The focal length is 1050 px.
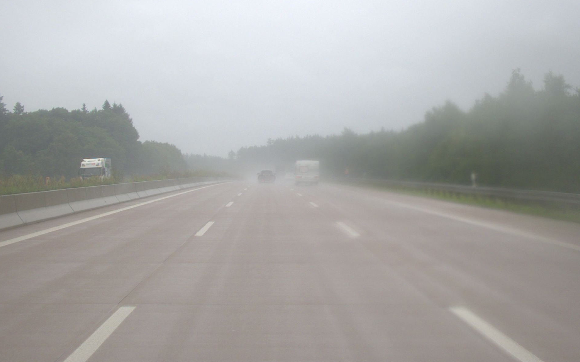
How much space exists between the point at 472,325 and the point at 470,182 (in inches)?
1486

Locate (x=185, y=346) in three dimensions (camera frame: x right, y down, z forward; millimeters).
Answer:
(-894, 1406, 8924)

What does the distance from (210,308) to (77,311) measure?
1398 millimetres

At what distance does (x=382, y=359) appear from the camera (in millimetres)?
8398

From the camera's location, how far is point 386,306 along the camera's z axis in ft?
37.5

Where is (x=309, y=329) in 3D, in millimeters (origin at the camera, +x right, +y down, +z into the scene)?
(182, 1393, 9854)

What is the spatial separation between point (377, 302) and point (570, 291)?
2.86 meters

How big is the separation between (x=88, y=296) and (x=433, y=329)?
176 inches

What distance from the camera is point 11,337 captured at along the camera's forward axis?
9469 mm

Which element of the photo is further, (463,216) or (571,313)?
(463,216)

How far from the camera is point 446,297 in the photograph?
12.4 metres

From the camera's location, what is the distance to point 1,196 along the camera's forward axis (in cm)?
2481

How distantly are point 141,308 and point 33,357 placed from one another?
8.77 ft

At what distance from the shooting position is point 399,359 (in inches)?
329

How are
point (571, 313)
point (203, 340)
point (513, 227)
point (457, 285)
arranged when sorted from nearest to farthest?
point (203, 340) → point (571, 313) → point (457, 285) → point (513, 227)

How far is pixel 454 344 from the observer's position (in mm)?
9124

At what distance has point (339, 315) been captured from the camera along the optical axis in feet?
35.3

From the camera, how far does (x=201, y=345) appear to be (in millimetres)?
8989

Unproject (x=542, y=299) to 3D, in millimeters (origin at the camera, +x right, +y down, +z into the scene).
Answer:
(2950, 1375, 12226)

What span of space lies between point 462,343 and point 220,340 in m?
2.13

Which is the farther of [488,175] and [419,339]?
[488,175]

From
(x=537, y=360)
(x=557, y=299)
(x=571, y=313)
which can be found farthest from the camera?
(x=557, y=299)

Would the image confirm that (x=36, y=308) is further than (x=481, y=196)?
No
